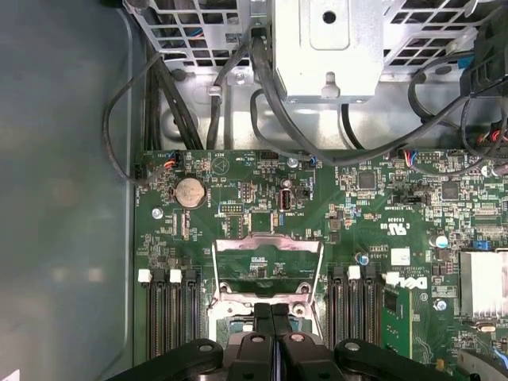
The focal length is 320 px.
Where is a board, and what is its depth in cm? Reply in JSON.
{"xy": [382, 213], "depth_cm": 21.8}
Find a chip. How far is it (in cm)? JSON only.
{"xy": [366, 178], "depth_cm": 21.9}
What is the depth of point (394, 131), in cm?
23.3
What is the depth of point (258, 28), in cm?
16.2
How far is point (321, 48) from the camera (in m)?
0.140
